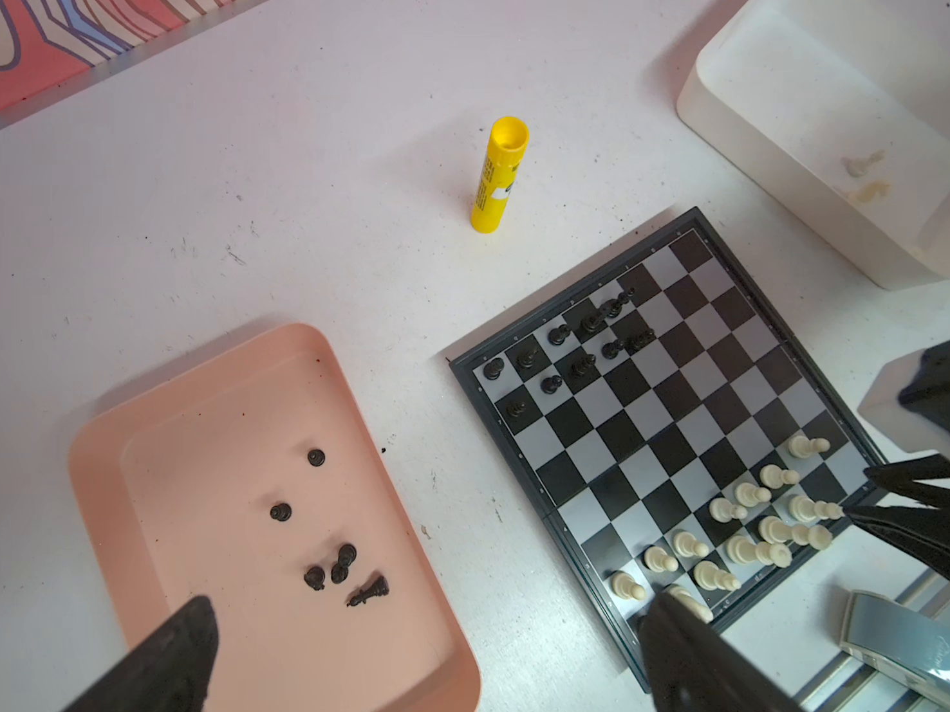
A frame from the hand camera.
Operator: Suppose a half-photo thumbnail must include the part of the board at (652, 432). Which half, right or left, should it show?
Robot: Right.
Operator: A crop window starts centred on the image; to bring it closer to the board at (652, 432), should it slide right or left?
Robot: Right.
